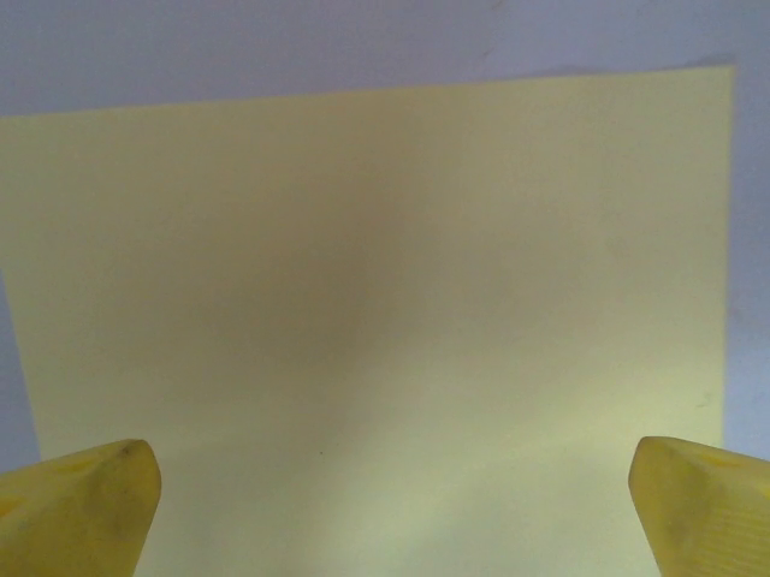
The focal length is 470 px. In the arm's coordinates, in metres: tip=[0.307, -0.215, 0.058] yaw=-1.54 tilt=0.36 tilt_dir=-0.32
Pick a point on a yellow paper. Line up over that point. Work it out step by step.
Yellow paper: pixel (394, 323)
Going straight down, the gripper lands at: (374, 396)
Error right in the image: about 0.007 m
Error up in the image: about 0.020 m
Image right, in the arm's axes = (cos(yaw), sin(yaw)) = (cos(-1.54), sin(-1.54)) = (0.031, -1.000)
Image up, in the arm's axes = (-sin(yaw), cos(yaw)) = (1.000, 0.031)
Move = error right * image right + error up * image up = 0.007 * (0.031, -1.000) + 0.020 * (1.000, 0.031) = (0.020, -0.006) m
Goal = tip + move = (0.307, -0.215) + (0.020, -0.006) = (0.327, -0.221) m
Length of the move = sqrt(0.020^2 + (-0.006)^2) = 0.021 m
Lined up before the move (within 0.02 m)? 0.021 >= 0.02, so no
